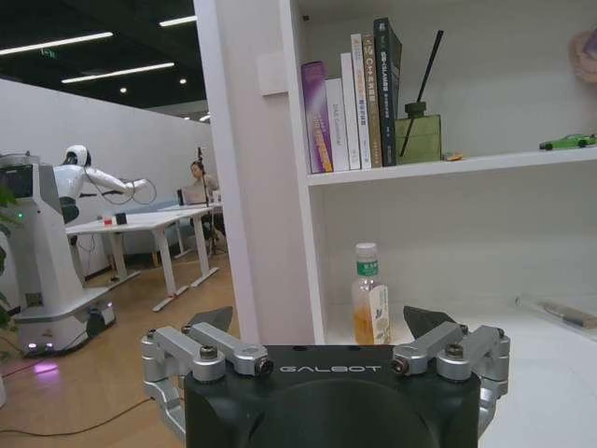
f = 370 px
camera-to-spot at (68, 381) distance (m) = 2.12
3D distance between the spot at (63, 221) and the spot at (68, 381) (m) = 1.06
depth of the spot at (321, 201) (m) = 0.85
